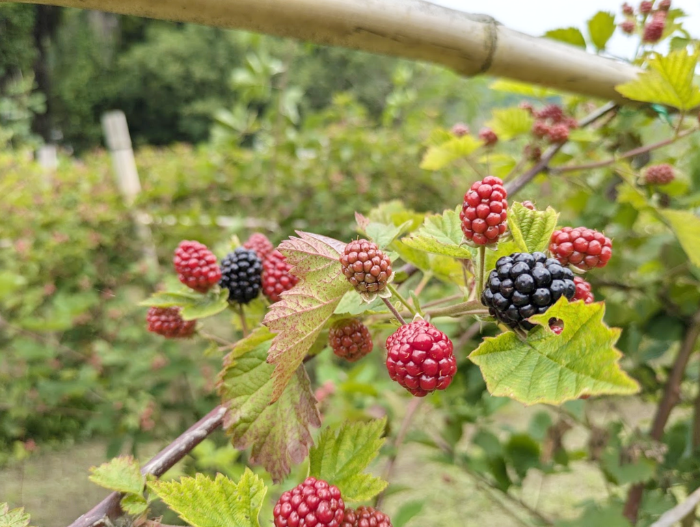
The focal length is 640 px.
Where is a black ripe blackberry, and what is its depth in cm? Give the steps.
Location: (526, 288)
Endpoints: (483, 303), (571, 270)
Size in pixels = √((571 - 483)² + (303 - 270)²) = 94 px
Real size ≈ 2.4 cm
Distance = focal length × real size / size in pixels = 640 × 2.4 / 94 = 16.3 cm
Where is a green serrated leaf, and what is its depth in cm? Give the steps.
Location: (556, 358)
Endpoints: (474, 362), (618, 351)
Size in pixels = √((618 - 474)² + (362 - 351)²) = 144 px
Real size ≈ 3.5 cm
Distance = focal length × real size / size in pixels = 640 × 3.5 / 144 = 15.6 cm
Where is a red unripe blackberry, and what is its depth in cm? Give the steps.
Location: (420, 358)
Endpoints: (399, 327), (442, 389)
Size in pixels = √((442 - 399)² + (389 - 327)²) = 75 px
Real size ≈ 2.0 cm
Distance = focal length × real size / size in pixels = 640 × 2.0 / 75 = 17.1 cm
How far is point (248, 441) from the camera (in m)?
0.203
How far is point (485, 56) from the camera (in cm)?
24.9
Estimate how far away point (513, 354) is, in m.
0.169
